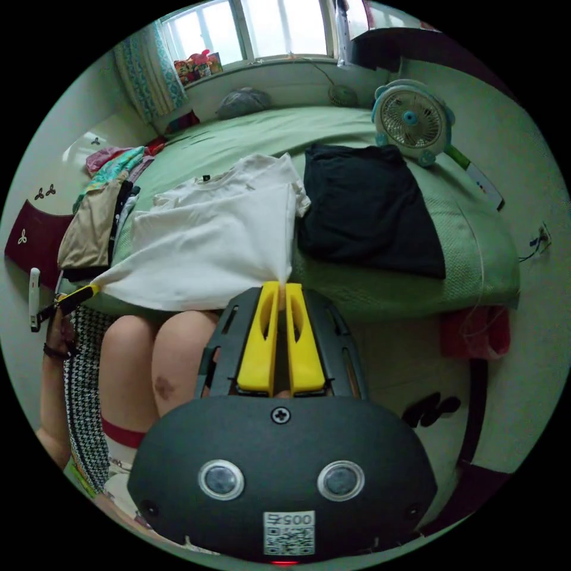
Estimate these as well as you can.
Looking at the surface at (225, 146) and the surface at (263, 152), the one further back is the surface at (225, 146).
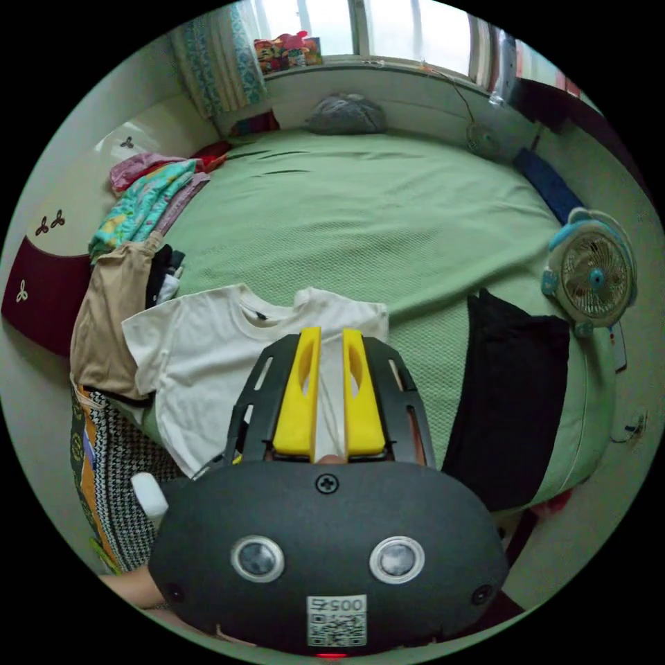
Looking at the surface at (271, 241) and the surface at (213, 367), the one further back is the surface at (271, 241).
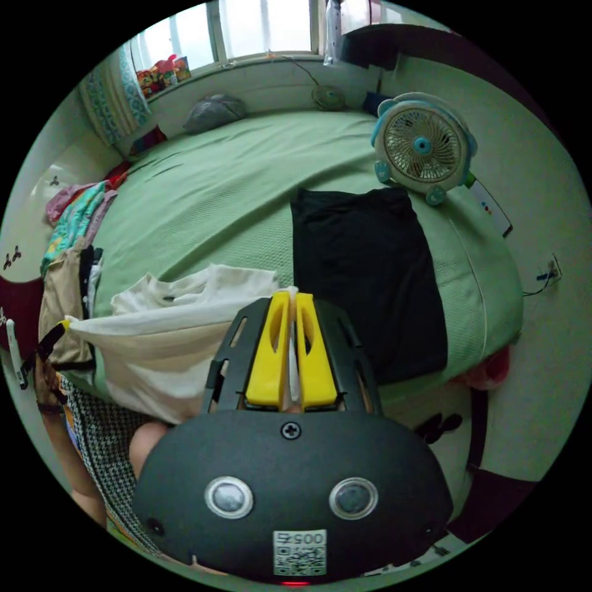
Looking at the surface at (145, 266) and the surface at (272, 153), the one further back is the surface at (272, 153).
